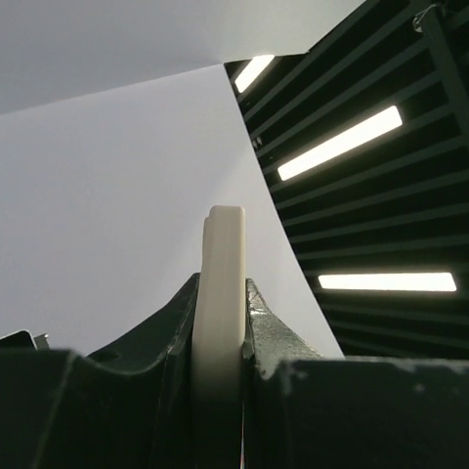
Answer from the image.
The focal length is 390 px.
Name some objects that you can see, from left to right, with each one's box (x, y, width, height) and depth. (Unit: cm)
rectangular ceiling light: [234, 55, 41, 38]; 292.6 cm
rectangular ceiling light: [277, 106, 126, 75]; 205.5 cm
rectangular ceiling light: [319, 273, 137, 18]; 226.3 cm

